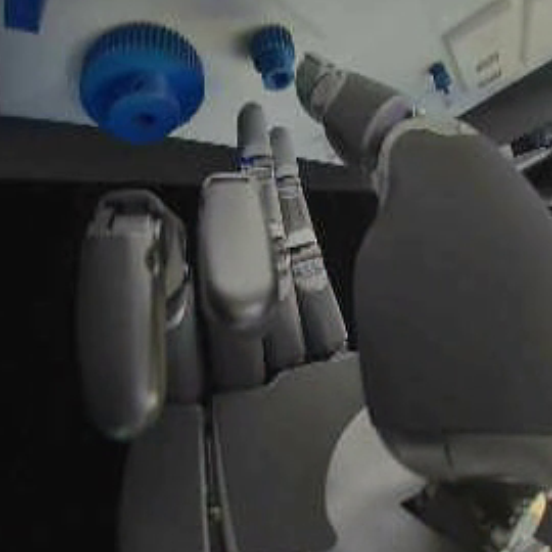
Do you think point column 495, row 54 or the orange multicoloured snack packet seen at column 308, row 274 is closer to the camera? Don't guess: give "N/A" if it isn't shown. N/A
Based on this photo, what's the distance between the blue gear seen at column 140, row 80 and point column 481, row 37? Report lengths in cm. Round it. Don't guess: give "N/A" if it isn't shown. ~21 cm.
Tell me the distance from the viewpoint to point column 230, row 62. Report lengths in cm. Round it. ~13 cm.
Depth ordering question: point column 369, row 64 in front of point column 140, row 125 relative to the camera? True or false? False.
